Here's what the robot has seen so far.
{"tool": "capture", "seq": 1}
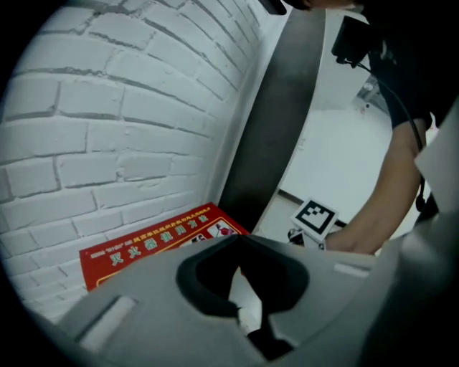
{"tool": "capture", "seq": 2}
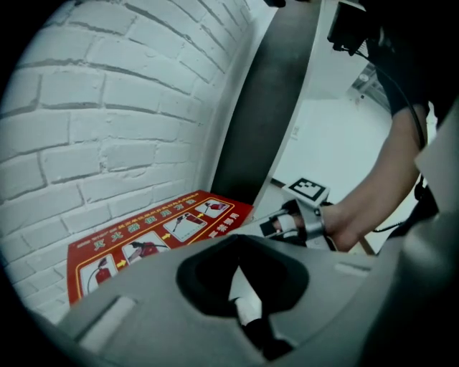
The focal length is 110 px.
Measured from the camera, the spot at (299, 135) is 97.2 inches away.
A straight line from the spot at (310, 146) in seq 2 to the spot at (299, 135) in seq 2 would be 15.9 inches long.
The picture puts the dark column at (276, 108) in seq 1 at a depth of 12.7 inches.
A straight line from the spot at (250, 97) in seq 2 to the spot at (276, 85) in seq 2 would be 3.9 inches long.
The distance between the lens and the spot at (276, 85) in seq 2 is 10.7 inches.
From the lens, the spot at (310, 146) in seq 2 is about 93.1 inches away.
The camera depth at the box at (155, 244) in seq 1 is 6.6 inches.
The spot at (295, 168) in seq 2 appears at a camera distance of 102.6 inches.
